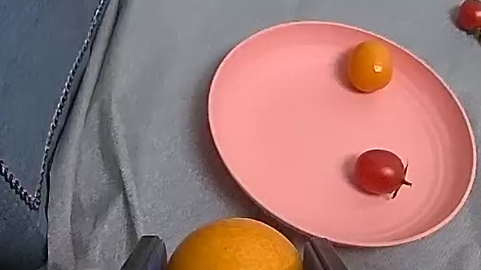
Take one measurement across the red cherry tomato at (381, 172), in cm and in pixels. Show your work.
Real span ≈ 3.7 cm
Edge pixels: (352, 169), (406, 176)
Apparent span = √((406 - 352)² + (176 - 169)²) = 54 px
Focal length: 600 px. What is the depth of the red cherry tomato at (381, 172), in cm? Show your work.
Distance = focal length · real span / apparent span = 600 · 3.7 / 54 = 41.1 cm
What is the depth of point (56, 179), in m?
0.349
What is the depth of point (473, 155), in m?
0.408
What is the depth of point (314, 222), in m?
0.378
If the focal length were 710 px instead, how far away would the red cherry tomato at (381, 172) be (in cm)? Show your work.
Distance = focal length · real span / apparent span = 710 · 3.7 / 54 = 48.6 cm
